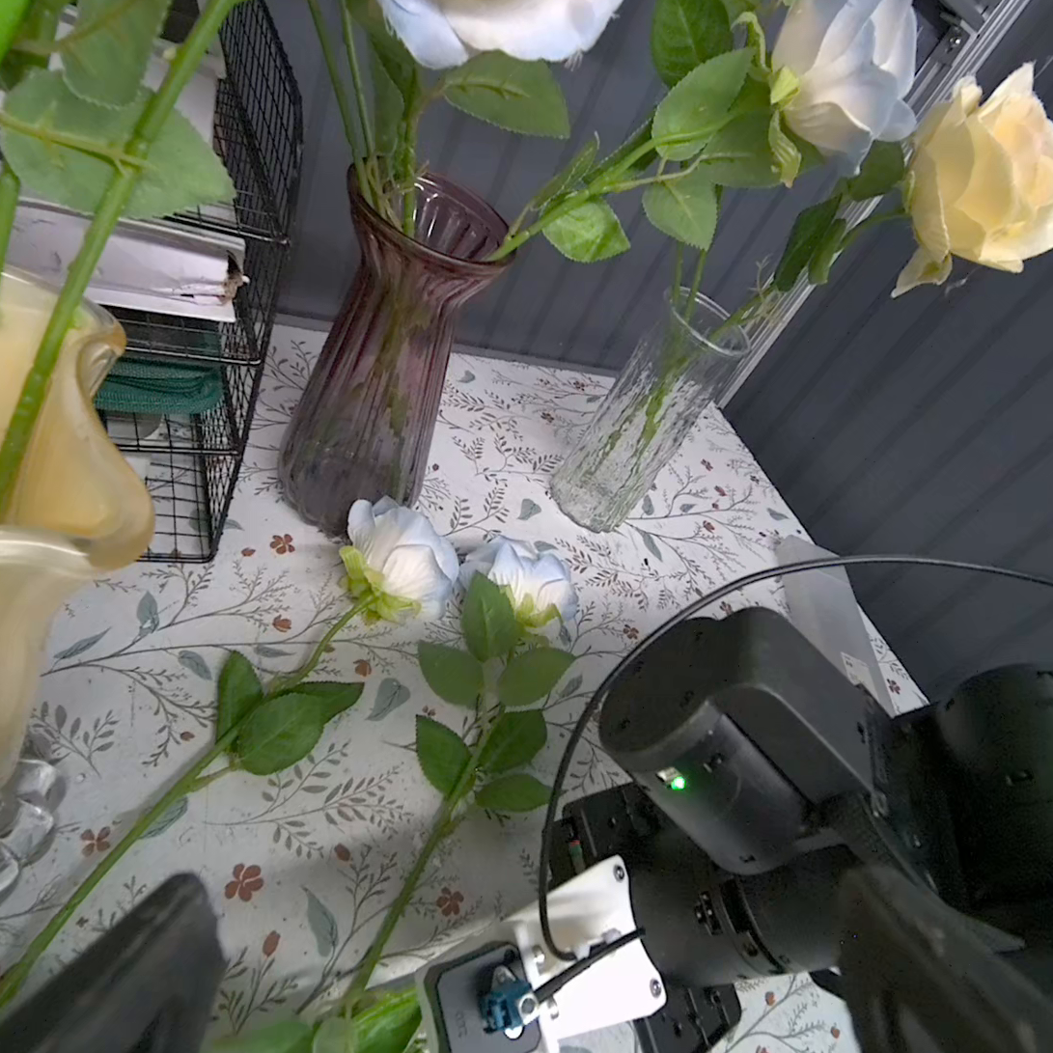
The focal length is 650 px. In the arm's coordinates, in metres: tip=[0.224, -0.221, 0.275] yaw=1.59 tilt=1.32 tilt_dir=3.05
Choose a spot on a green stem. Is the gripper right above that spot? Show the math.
Green stem: pixel (204, 39)
Where the gripper would land: below the image
Error right in the image ≈ -0.107 m
Error up in the image ≈ 0.168 m
Image right, in the arm's axes = (cos(yaw), sin(yaw)) = (cos(1.59), sin(1.59)) = (-0.019, 1.000)
Image up, in the arm's axes = (-sin(yaw), cos(yaw)) = (-1.000, -0.019)
Move = error right * image right + error up * image up = -0.107 * (-0.019, 1.000) + 0.168 * (-1.000, -0.019) = (-0.166, -0.110) m
Goal = tip + move = (0.224, -0.221) + (-0.166, -0.110) = (0.058, -0.331) m
Length of the move = sqrt((-0.166)^2 + (-0.110)^2) = 0.199 m
Lined up (within 0.02 m)? 0.199 >= 0.02, so no
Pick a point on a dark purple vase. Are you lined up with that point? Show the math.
Dark purple vase: pixel (358, 441)
Where the gripper would land: below the image
Error right in the image ≈ -0.040 m
Error up in the image ≈ 0.313 m
Image right, in the arm's axes = (cos(yaw), sin(yaw)) = (cos(1.59), sin(1.59)) = (-0.019, 1.000)
Image up, in the arm's axes = (-sin(yaw), cos(yaw)) = (-1.000, -0.019)
Move = error right * image right + error up * image up = -0.040 * (-0.019, 1.000) + 0.313 * (-1.000, -0.019) = (-0.312, -0.046) m
Goal = tip + move = (0.224, -0.221) + (-0.312, -0.046) = (-0.088, -0.267) m
Length of the move = sqrt((-0.312)^2 + (-0.046)^2) = 0.315 m
Lined up (within 0.02 m)? 0.315 >= 0.02, so no
